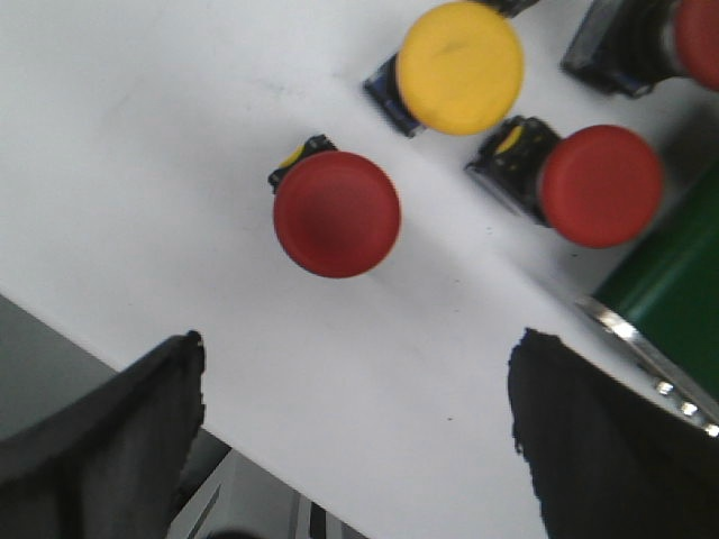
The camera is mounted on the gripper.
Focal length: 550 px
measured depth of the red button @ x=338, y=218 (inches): 6
